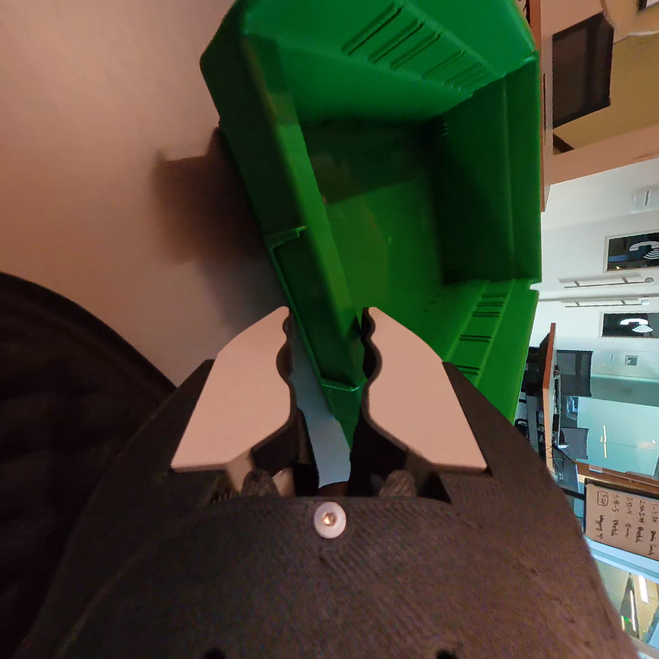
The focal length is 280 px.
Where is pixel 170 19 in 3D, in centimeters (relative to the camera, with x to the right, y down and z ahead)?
(-6.5, -12.7, 11.3)

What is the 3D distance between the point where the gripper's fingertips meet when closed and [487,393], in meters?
0.122

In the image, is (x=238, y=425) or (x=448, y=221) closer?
(x=238, y=425)

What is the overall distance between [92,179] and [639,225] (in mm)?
5031

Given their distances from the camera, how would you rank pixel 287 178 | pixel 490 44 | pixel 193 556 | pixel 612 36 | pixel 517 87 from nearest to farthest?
pixel 193 556 < pixel 287 178 < pixel 490 44 < pixel 517 87 < pixel 612 36

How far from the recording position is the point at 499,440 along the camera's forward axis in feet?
0.225

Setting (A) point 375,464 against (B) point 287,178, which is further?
(B) point 287,178

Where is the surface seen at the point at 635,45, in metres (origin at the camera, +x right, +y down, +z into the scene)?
(4.320, -4.006, 3.899)

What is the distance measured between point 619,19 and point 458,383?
14.85 inches

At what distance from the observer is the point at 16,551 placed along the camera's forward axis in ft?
0.233

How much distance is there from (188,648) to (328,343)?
0.105 meters

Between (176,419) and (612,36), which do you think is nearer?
(176,419)

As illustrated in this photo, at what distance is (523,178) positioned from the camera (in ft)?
0.872

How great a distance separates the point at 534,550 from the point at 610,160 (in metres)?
5.148

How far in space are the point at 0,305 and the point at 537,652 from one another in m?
0.127

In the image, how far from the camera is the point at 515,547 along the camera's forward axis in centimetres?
4.9

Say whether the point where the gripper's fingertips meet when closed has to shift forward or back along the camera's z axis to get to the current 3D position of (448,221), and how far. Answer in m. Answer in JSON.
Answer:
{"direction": "forward", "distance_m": 0.176}

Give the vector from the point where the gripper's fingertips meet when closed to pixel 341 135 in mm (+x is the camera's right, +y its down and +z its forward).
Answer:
(8, -123, 43)

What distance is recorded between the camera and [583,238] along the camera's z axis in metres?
3.591

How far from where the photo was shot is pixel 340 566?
0.044 meters

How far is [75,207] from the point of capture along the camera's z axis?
0.306 ft

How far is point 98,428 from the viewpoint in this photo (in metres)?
0.084

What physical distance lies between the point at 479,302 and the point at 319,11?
0.860 feet

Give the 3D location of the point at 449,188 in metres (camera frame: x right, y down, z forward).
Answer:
(0.132, -0.155, 0.305)

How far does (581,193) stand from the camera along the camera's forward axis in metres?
3.384

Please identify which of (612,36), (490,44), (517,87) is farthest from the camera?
(612,36)

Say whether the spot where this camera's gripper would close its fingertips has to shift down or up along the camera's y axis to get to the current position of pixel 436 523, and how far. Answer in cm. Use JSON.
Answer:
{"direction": "down", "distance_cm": 4.3}
